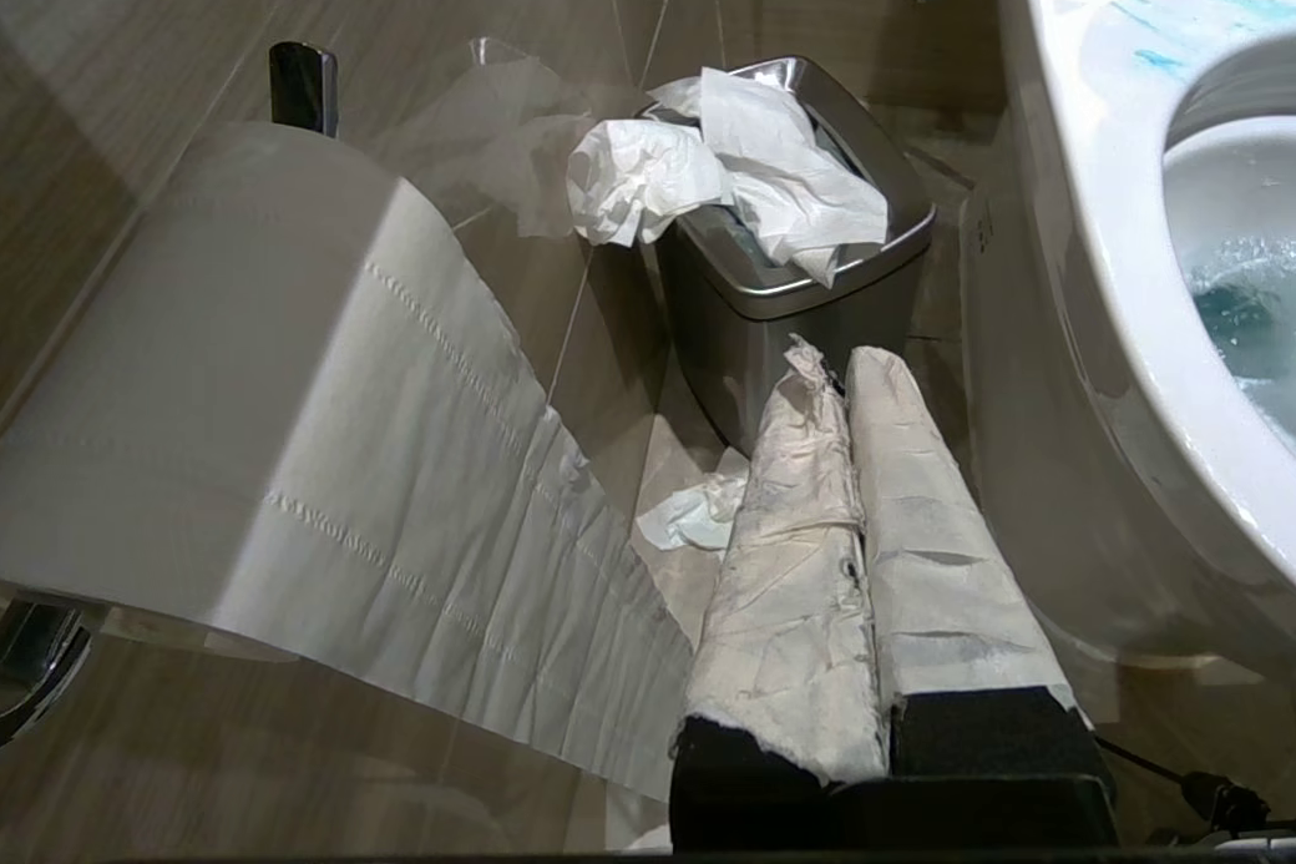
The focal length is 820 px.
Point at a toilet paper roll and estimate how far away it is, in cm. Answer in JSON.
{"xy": [213, 379], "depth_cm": 14.9}
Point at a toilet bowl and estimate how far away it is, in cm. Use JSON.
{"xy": [1087, 215], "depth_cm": 43.1}
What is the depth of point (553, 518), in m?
0.285
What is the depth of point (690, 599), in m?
0.765
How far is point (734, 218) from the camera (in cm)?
59.9
